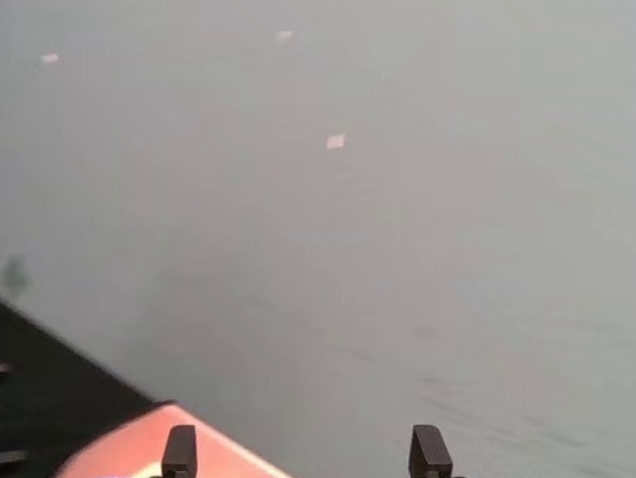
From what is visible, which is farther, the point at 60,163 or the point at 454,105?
the point at 60,163

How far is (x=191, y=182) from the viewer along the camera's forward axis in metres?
0.596

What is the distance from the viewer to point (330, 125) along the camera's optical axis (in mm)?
507

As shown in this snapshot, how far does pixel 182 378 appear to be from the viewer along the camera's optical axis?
0.634 metres

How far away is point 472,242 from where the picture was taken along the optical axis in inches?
17.89

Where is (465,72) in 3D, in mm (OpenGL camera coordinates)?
(118, 133, -445)

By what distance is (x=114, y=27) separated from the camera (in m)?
0.630

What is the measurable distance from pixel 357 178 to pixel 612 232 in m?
0.209

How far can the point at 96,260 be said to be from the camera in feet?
2.262

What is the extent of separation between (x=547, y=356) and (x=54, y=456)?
1.557 feet

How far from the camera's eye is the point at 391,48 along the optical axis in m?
0.472

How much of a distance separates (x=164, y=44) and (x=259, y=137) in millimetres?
167

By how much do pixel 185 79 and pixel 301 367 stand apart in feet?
1.101

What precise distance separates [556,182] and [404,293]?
0.502ft

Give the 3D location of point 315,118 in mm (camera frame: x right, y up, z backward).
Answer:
(-3, 113, -514)

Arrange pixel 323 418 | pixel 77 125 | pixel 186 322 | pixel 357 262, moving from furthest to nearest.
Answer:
pixel 77 125
pixel 186 322
pixel 323 418
pixel 357 262

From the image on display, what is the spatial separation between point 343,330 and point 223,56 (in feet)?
1.008

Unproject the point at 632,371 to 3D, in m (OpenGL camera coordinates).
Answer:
(0.233, -0.099, -0.406)

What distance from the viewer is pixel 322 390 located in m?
0.539

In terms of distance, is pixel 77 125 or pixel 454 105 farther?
pixel 77 125

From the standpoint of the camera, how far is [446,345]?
1.549 feet

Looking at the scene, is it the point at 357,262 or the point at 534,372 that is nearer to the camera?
the point at 534,372

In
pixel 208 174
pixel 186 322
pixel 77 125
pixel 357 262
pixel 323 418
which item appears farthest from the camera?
pixel 77 125
